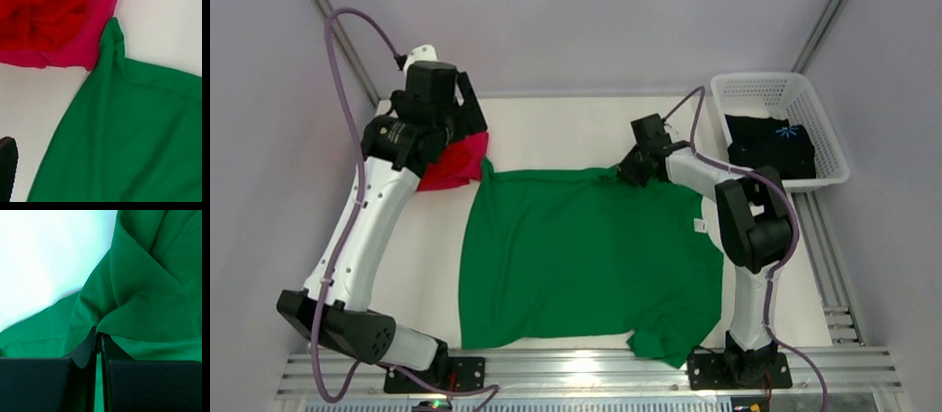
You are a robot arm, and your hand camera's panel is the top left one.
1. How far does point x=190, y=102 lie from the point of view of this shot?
0.470 meters
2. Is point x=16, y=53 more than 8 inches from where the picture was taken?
yes
